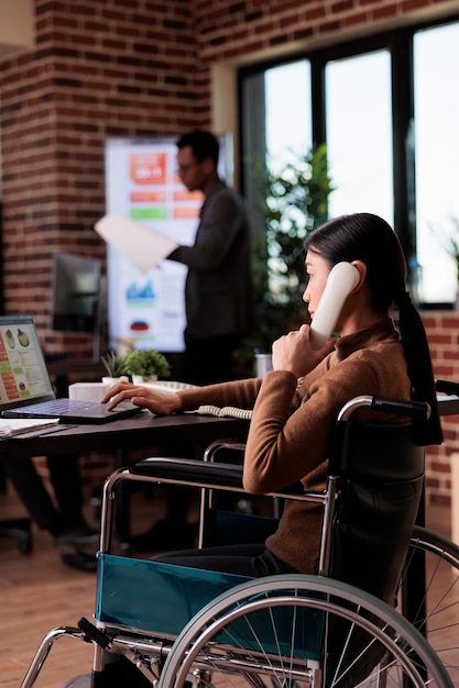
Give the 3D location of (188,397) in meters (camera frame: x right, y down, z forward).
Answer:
(-0.09, 0.12, 3.64)

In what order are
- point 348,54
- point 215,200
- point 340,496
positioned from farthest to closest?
point 348,54 → point 215,200 → point 340,496

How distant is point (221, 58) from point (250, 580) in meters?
6.91

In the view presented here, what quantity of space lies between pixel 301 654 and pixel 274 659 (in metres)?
0.06

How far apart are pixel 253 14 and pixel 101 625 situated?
255 inches

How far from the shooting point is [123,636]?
9.39 feet

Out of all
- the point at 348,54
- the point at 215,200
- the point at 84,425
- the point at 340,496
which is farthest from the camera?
the point at 348,54

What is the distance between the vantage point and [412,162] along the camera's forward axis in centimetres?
815

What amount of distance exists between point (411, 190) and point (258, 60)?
5.26ft

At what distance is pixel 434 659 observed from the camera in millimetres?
2452

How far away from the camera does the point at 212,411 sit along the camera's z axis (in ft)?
11.8

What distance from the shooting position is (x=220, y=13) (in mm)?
9194

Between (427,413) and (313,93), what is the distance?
6424 mm

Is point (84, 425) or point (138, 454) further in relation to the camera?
point (138, 454)

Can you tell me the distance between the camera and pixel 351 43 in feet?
27.7

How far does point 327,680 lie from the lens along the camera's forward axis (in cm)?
271

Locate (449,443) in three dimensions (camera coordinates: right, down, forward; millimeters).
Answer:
(1061, 480, 7630)

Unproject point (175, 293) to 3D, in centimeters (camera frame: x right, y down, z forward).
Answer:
(-29, -27, 842)

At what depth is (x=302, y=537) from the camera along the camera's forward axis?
2.86 metres

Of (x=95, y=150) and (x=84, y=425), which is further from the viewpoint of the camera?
(x=95, y=150)

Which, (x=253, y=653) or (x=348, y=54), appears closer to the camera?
(x=253, y=653)

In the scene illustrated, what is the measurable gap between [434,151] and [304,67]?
4.12 ft

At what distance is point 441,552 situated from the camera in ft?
10.5
